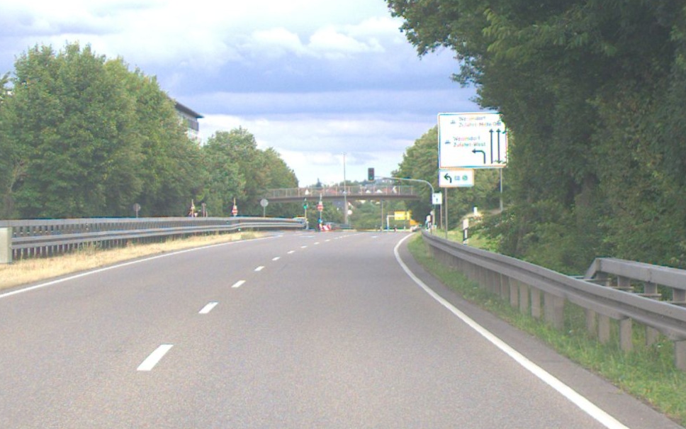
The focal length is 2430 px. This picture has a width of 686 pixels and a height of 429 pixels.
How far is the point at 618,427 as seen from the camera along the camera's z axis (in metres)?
16.4

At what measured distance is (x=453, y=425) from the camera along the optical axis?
16446mm

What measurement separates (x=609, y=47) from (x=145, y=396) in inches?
813

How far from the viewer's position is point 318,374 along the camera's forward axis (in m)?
21.5

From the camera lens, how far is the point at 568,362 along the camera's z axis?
23.1m

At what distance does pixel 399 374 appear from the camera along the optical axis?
21.3m

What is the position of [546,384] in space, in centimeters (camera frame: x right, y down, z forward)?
(169, 141, 2023)

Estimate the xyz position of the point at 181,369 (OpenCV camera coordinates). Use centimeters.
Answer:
(-146, 138, 2177)

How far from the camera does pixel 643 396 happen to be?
19.2m

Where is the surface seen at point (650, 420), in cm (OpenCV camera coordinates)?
(215, 143, 1706)

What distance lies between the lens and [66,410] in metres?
17.5

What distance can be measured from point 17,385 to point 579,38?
53.8 ft

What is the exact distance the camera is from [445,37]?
172 ft

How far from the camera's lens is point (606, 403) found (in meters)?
18.6

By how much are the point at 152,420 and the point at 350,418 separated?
55.6 inches
